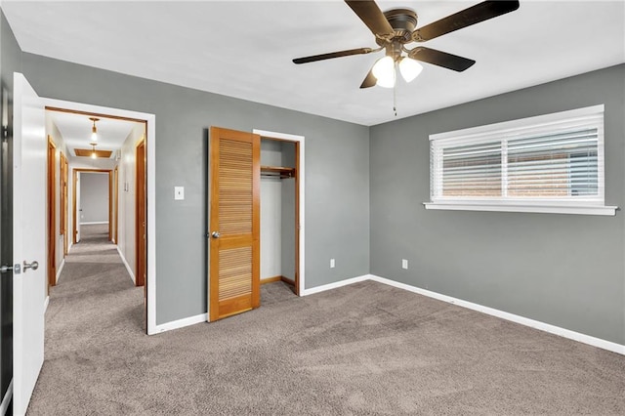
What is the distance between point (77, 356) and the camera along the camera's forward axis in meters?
2.57

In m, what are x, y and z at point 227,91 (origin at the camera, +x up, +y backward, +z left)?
(1.24, -3.33, 0.91)

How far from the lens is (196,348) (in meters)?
2.73

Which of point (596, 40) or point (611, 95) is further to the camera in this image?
point (611, 95)

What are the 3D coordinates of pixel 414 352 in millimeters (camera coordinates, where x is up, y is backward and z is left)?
(-1229, -2682, -871)

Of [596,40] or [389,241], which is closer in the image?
[596,40]

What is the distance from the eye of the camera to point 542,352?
268 centimetres

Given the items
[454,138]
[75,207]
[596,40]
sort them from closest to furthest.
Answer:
[596,40] < [454,138] < [75,207]

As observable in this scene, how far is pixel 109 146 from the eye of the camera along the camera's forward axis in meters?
7.09

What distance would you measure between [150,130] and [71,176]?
7.50 m

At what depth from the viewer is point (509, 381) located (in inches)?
89.4

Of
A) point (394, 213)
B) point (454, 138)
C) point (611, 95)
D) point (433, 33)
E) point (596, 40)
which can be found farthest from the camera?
point (394, 213)

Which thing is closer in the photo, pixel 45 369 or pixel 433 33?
pixel 433 33

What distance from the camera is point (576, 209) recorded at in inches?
112

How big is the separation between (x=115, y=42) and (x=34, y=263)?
5.28ft

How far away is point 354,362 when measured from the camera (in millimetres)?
2506

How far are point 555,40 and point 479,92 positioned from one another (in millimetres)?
1103

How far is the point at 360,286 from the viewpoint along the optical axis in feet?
15.0

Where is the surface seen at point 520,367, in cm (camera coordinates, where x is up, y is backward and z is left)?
(-124, -245, -162)

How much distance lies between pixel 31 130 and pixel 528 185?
4.21 metres

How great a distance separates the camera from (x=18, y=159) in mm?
1746

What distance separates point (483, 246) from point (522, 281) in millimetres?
509

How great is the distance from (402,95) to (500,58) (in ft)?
3.44
